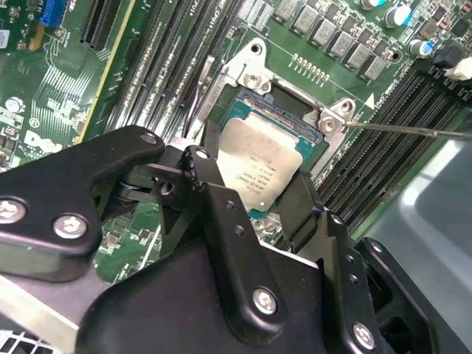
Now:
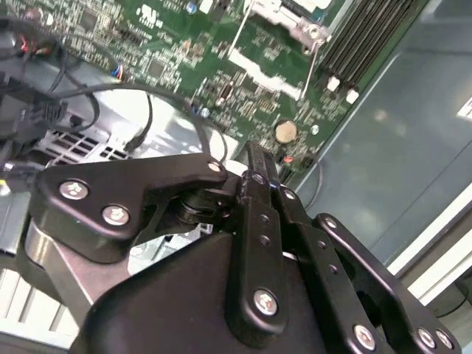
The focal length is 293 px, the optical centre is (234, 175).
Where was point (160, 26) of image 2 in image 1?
hidden
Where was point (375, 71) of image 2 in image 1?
hidden
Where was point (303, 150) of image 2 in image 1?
hidden
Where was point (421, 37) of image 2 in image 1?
[397, 240]
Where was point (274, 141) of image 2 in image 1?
hidden
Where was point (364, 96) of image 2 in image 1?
hidden
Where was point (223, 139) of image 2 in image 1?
hidden
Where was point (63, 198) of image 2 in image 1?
on the gripper
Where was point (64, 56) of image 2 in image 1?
out of view
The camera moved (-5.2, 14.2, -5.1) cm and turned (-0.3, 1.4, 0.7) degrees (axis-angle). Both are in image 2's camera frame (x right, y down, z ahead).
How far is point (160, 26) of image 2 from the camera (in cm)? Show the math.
Match in image 1: hidden, so can't triangulate
Estimated depth ≈ 22.6 cm
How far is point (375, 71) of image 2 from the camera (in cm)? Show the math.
Match in image 1: hidden, so can't triangulate
Estimated depth ≈ 25.0 cm
